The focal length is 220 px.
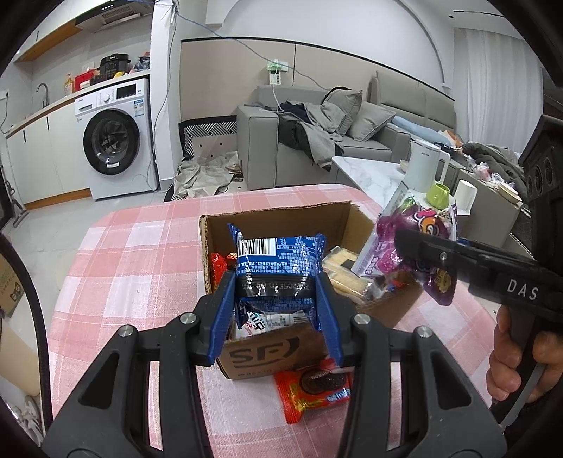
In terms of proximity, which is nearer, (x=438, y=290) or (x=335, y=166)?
(x=438, y=290)

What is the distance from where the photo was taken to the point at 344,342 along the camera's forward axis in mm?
69

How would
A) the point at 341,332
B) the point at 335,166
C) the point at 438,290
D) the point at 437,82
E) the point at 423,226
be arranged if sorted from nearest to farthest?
the point at 341,332 → the point at 438,290 → the point at 423,226 → the point at 335,166 → the point at 437,82

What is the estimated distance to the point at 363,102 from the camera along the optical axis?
1694 millimetres

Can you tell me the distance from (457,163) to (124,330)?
65.40 inches

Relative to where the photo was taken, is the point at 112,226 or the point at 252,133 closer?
the point at 112,226

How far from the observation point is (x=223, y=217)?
10.05 inches

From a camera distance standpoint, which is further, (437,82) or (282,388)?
(437,82)

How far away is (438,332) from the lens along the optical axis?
0.227 metres

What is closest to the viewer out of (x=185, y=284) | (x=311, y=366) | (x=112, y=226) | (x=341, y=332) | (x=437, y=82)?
(x=341, y=332)

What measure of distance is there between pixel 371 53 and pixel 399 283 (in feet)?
9.120

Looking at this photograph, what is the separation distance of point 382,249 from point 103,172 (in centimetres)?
177.5

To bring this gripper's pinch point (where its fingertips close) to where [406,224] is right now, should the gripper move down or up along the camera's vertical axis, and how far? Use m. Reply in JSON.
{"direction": "up", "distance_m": 0.033}

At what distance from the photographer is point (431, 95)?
2.179m

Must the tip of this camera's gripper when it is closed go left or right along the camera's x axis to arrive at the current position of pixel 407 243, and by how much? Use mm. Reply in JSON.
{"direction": "right", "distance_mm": 85}

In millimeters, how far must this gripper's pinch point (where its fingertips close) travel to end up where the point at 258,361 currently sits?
89

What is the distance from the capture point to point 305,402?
0.150 m

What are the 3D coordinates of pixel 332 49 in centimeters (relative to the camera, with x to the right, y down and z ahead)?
(59.6, -180.5, 169.3)

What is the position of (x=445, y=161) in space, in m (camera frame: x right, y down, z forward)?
(0.813, -0.285, 0.771)

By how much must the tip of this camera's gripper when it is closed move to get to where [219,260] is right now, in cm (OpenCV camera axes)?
(-6.1, 0.7, 9.7)

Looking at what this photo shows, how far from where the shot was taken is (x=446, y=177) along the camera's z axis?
1010mm

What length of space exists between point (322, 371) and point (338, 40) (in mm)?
2624

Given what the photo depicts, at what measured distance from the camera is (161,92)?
112.7 cm

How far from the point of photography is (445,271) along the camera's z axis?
93mm

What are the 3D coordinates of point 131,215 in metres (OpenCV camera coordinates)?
(-0.341, -0.013, 0.429)

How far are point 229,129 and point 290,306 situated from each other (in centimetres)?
206.1

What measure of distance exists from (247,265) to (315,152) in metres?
1.319
